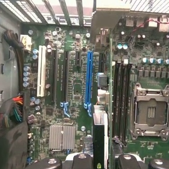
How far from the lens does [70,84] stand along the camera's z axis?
12.44 inches

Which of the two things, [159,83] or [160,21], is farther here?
[159,83]

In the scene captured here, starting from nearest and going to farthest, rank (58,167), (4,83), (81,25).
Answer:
(58,167), (4,83), (81,25)

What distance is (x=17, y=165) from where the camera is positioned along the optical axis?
25.8 centimetres

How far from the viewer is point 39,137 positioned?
1.048 feet

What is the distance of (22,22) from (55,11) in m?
0.08

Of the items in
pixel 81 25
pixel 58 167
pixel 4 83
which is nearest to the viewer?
pixel 58 167

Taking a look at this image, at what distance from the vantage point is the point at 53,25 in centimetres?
31.5

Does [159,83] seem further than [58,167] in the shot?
Yes

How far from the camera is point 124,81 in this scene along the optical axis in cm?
31.1

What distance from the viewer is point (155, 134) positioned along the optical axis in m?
0.31

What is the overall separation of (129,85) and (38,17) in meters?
0.19

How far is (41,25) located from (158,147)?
30.3 centimetres

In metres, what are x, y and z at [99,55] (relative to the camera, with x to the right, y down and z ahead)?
(0.027, -0.051, 0.311)

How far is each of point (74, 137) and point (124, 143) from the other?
0.293ft

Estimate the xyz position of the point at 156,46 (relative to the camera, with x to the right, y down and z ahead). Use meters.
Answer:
(0.127, -0.067, 0.308)

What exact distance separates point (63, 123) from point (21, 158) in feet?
0.28

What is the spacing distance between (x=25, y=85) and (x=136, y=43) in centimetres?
20.5

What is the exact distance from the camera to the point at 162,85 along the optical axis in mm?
312

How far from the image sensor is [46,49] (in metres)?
0.31

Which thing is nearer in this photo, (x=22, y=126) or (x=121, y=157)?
(x=121, y=157)

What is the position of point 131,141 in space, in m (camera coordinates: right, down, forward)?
(0.085, 0.104, 0.317)

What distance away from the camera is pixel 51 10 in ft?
0.81
